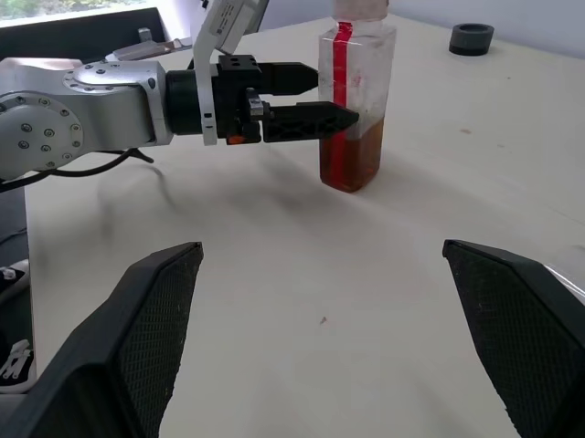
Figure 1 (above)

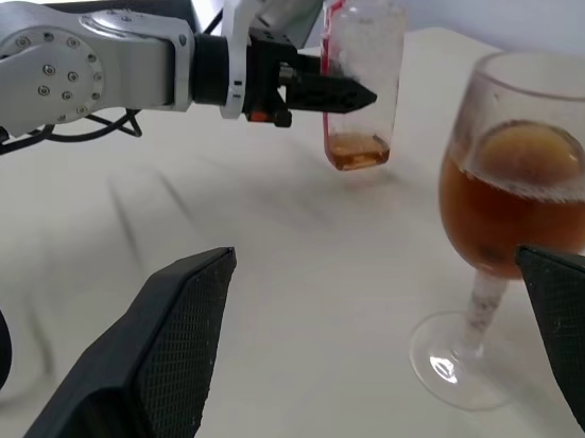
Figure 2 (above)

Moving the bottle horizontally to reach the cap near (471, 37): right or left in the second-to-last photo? right
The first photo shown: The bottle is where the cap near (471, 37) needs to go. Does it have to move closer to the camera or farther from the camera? closer
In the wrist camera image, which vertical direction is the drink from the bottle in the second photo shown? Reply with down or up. down
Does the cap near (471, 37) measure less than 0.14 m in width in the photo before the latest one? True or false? true
